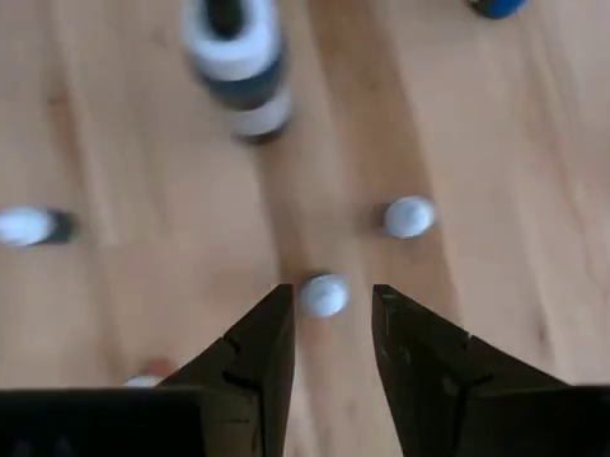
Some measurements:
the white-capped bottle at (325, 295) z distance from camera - 0.174 m
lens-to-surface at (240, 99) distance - 0.149 m
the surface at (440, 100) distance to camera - 0.219 m
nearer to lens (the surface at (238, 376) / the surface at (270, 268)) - the surface at (238, 376)
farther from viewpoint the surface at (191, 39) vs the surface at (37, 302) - the surface at (37, 302)
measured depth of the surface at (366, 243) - 0.215 m
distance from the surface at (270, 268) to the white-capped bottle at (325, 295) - 0.049 m
